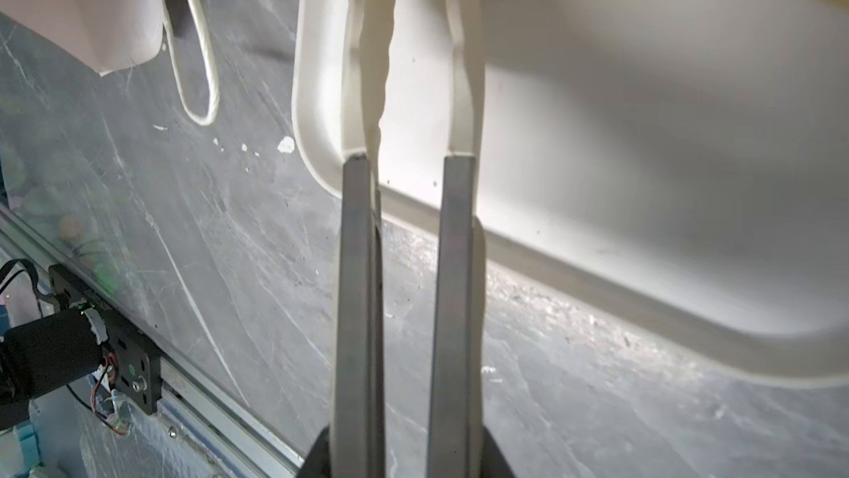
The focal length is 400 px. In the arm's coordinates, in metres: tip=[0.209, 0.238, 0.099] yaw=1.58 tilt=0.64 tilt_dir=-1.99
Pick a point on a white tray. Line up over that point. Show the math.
White tray: pixel (668, 185)
Where the gripper would land: (515, 308)
Offset right in the image ≈ 0.047 m
Offset up in the image ≈ 0.053 m
Image right, in the arm's axes = (cos(yaw), sin(yaw)) = (cos(1.58), sin(1.58)) = (-0.009, 1.000)
Image up, in the arm's axes = (-sin(yaw), cos(yaw)) = (-1.000, -0.009)
Move = offset right * image right + offset up * image up = 0.047 * (-0.009, 1.000) + 0.053 * (-1.000, -0.009) = (-0.053, 0.047) m
New position = tip + move = (0.209, 0.238) + (-0.053, 0.047) = (0.156, 0.285) m
Length of the move = sqrt((-0.053)^2 + 0.047^2) = 0.071 m
Lined up before the move (within 0.02 m)? 0.071 >= 0.02, so no
